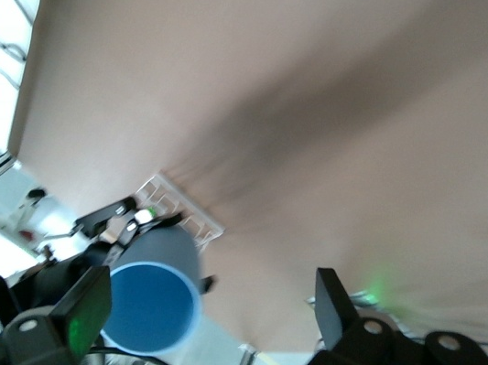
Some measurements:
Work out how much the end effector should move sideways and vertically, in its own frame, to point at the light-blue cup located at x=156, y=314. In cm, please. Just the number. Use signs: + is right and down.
(-5.9, 9.7)
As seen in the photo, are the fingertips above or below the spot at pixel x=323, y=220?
below
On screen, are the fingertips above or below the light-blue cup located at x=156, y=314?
above
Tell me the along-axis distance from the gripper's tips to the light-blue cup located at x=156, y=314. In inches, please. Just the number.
4.9
